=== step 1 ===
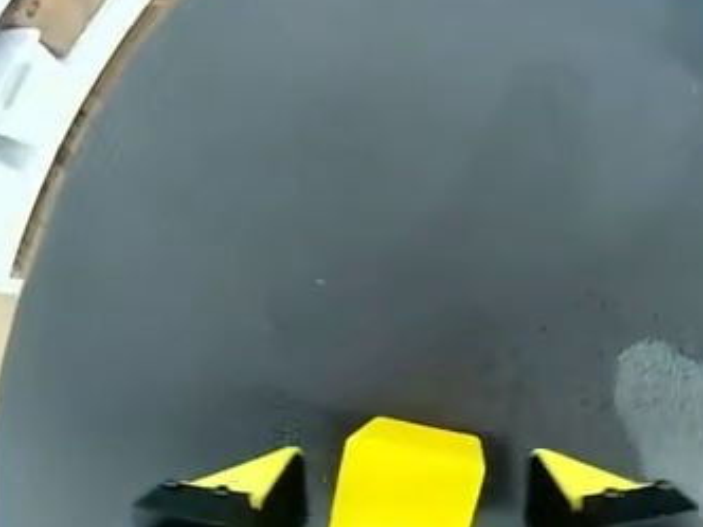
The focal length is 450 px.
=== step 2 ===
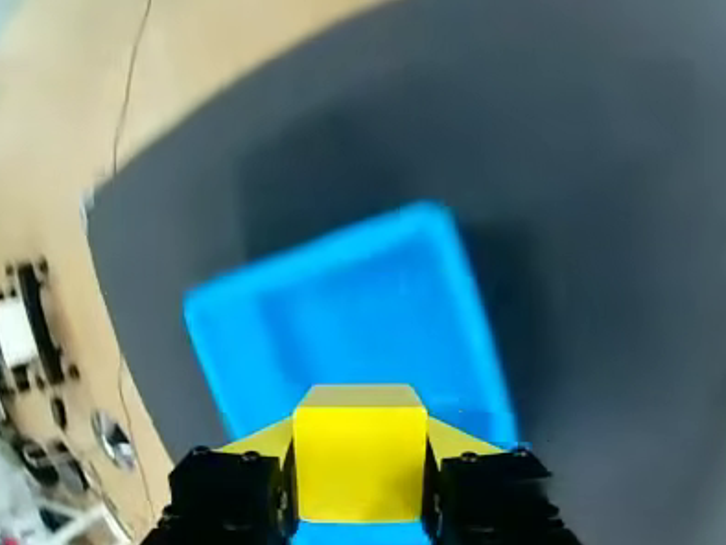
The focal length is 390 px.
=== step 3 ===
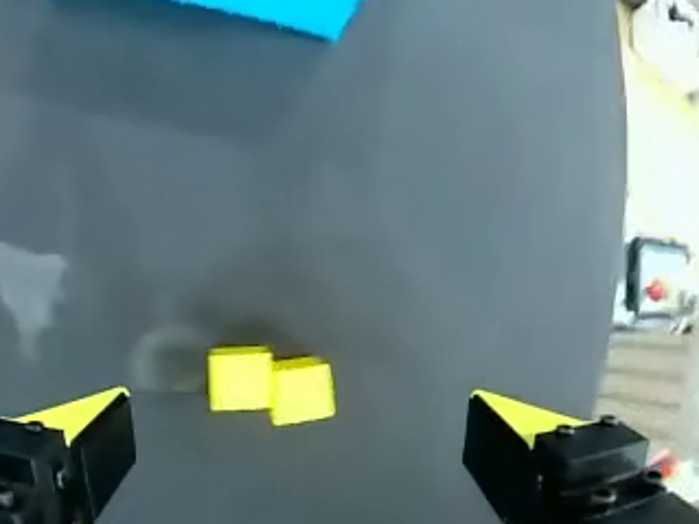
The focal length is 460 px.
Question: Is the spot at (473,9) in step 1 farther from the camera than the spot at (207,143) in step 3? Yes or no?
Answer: no

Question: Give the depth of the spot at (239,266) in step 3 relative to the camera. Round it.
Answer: 26 centimeters

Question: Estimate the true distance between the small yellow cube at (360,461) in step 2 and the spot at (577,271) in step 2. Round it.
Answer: 20 centimeters

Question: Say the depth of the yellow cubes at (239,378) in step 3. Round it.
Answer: 23 centimeters

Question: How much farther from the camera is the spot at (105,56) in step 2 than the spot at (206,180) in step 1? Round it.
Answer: 109 centimeters

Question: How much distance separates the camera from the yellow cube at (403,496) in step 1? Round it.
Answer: 8 centimeters

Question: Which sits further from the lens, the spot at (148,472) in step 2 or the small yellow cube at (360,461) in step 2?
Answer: the spot at (148,472) in step 2

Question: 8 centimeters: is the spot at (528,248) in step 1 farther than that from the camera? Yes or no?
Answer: yes

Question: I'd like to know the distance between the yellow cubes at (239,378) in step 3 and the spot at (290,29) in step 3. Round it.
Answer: 22 centimeters

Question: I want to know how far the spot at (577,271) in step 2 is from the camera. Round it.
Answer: 23 centimeters

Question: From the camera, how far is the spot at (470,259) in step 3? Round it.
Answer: 31 centimeters

